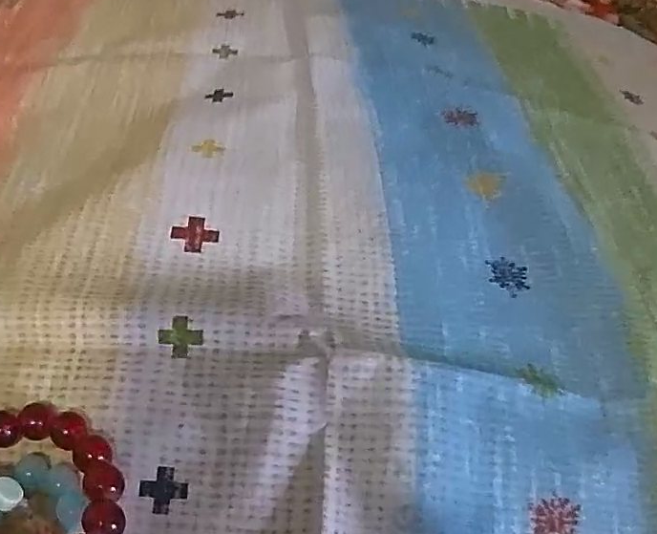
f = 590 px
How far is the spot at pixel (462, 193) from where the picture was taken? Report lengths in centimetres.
around 29.5 cm
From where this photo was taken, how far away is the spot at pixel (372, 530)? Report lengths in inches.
around 6.8 in
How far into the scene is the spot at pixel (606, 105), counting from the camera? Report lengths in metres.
around 0.414 m
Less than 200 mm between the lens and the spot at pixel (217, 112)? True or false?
false
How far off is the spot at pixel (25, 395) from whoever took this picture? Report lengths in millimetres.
around 187 mm
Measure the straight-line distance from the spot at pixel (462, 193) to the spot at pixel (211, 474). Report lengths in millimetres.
around 189 mm
